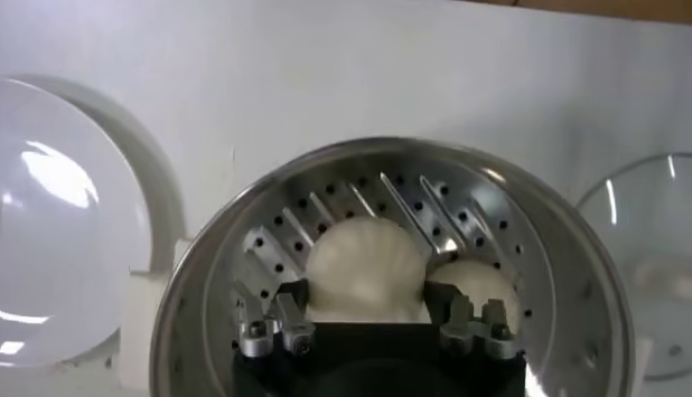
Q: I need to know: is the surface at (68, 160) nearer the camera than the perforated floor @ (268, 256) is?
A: no
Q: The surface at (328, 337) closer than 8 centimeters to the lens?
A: no
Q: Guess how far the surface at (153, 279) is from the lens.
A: 23.4 centimeters.
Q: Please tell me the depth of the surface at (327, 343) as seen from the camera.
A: That's 15.1 centimeters.
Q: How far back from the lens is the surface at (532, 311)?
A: Approximately 29.4 centimeters.
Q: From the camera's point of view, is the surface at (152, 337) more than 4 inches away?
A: yes
